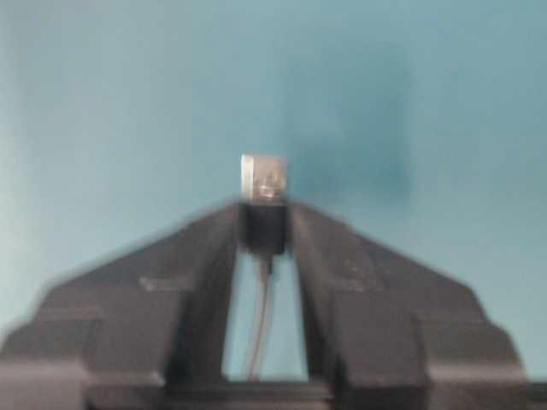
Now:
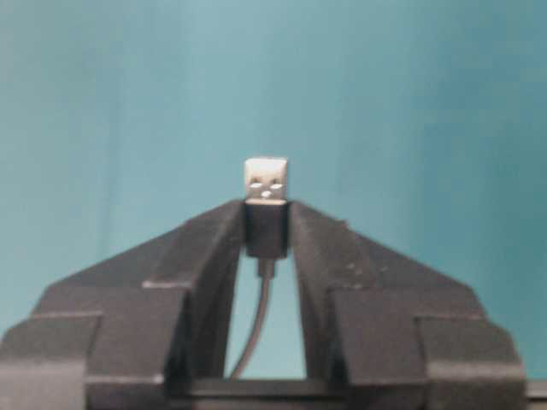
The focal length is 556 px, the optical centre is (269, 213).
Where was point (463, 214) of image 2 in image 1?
out of view
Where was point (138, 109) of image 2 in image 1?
[281, 101]
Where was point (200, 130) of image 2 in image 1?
[375, 125]
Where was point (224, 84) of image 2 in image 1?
[413, 49]
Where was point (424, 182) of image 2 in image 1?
out of view
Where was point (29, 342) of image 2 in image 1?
on the gripper
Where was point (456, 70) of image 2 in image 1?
out of view
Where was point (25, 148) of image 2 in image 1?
[132, 165]
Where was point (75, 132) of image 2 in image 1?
[195, 140]
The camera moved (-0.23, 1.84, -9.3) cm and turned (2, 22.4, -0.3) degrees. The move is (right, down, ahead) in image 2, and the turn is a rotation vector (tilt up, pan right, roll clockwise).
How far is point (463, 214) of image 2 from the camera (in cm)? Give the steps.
Match in image 1: out of view, so can't triangulate
Estimated depth ≈ 32.5 cm
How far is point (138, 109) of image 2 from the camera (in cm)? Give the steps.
Match in image 1: (281, 101)
Lens distortion: small
With the camera's turn undone = (281, 101) rotated by (-2, -22.4, 0.3) degrees = (55, 114)
Parallax in x = 55 − 138 = -83 px
Pixels from centre = 55 − 269 = -214 px
Depth = (focal length × move right − pixels from centre × move ahead) / parallax = (556 × (-0.23) − (-214) × (-9.3)) / (-83) = (-127.88 − 1990.2) / (-83) = -2118.08 / (-83) = 25.5 cm
